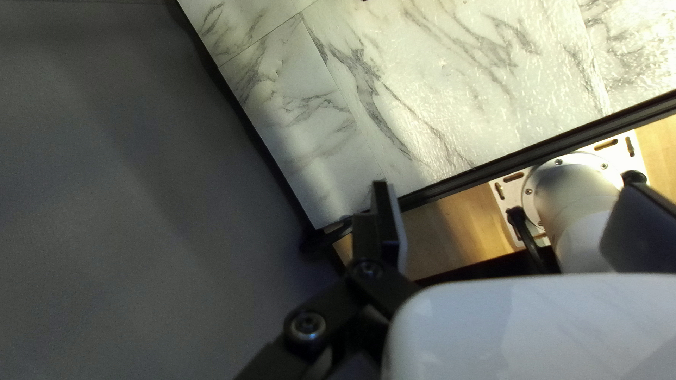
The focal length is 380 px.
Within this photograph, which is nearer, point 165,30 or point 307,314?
point 307,314

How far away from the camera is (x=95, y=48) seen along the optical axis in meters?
0.45

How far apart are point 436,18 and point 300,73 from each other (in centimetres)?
20.1

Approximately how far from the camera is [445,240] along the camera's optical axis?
2.077ft

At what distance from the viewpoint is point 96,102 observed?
0.43 metres

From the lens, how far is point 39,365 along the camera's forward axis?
302mm

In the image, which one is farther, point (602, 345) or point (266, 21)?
point (266, 21)

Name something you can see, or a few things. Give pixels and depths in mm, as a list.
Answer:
- wooden ledge (451, 235): 627 mm

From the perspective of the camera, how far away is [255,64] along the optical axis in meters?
0.58

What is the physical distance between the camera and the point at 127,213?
41.3cm

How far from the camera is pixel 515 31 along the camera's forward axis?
1.573 feet

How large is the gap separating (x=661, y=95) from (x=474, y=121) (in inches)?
8.52

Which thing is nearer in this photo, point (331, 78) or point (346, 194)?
point (331, 78)

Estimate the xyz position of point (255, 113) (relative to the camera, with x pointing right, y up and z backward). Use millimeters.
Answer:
(-135, 138, -611)

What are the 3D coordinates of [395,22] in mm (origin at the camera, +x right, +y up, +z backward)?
(73, 235, -508)

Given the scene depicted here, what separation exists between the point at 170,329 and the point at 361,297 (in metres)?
0.37

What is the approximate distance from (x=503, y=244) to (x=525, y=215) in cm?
6.1

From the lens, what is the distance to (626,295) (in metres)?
0.08
